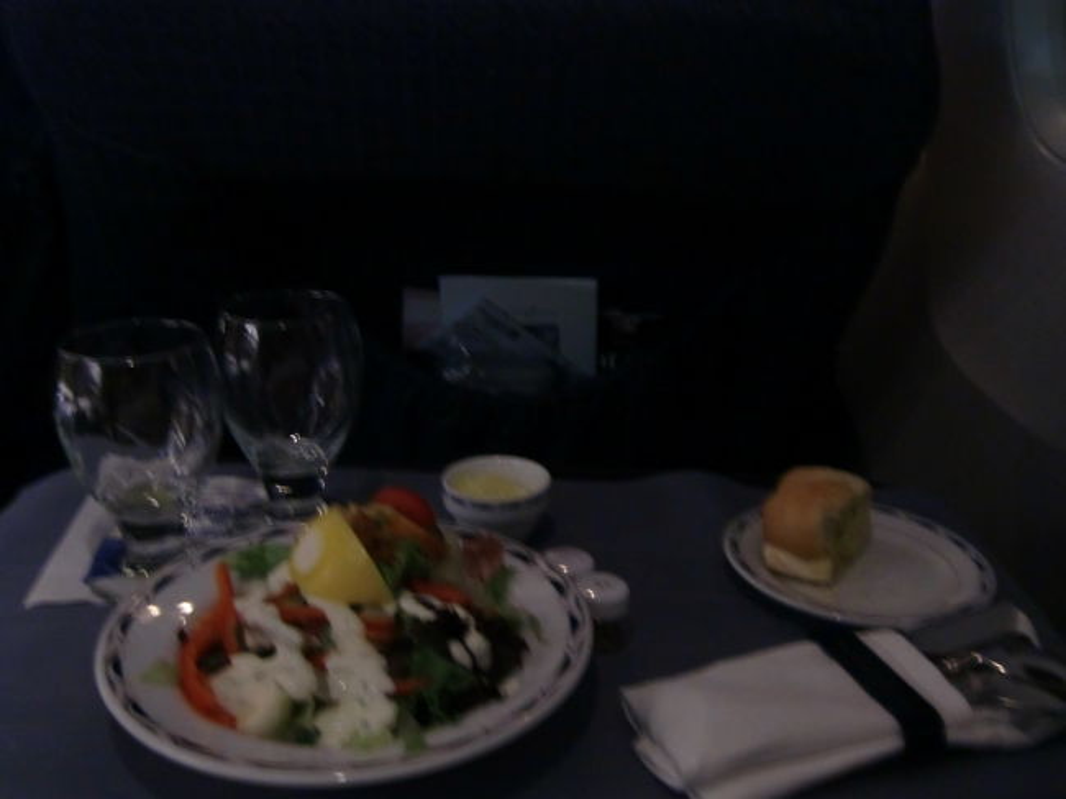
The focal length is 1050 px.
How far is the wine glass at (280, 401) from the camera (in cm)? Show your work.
Opposite edges: (285, 289), (301, 514)
True size ≈ 13.1 cm
Apparent size = √((301 − 285)² + (514 − 289)²) = 226 px
Distance = focal length × true size ÷ apparent size = 1050 × 13.1 ÷ 226 = 60.9 cm
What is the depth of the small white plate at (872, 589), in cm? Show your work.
Opposite edges: (729, 566), (993, 568)
True size ≈ 13.8 cm
Apparent size = √((993 − 729)² + (568 − 566)²) = 264 px
Distance = focal length × true size ÷ apparent size = 1050 × 13.8 ÷ 264 = 54.9 cm
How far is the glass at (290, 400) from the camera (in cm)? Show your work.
Opposite edges: (278, 289), (298, 512)
True size ≈ 13.0 cm
Apparent size = √((298 − 278)² + (512 − 289)²) = 224 px
Distance = focal length × true size ÷ apparent size = 1050 × 13.0 ÷ 224 = 60.9 cm
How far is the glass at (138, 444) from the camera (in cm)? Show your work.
Opposite edges: (123, 319), (148, 572)
True size ≈ 13.2 cm
Apparent size = √((148 − 123)² + (572 − 319)²) = 254 px
Distance = focal length × true size ÷ apparent size = 1050 × 13.2 ÷ 254 = 54.6 cm
